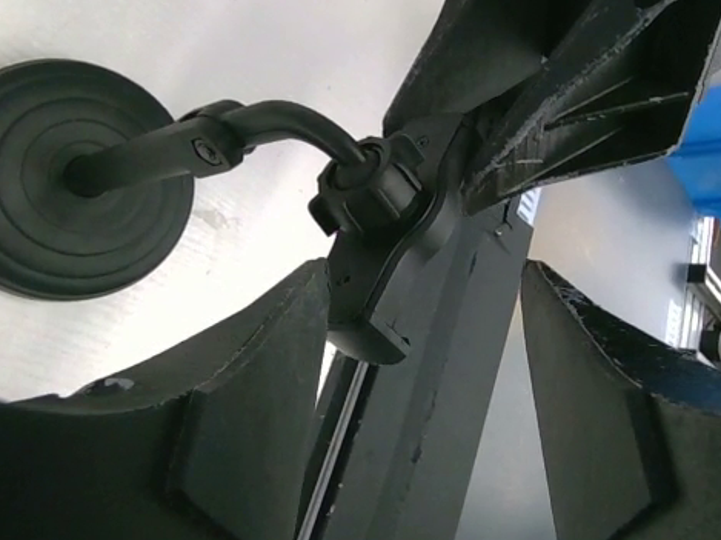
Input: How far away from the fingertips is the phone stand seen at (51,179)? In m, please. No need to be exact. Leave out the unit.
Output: 0.21
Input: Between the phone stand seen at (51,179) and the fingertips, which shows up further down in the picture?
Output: the fingertips
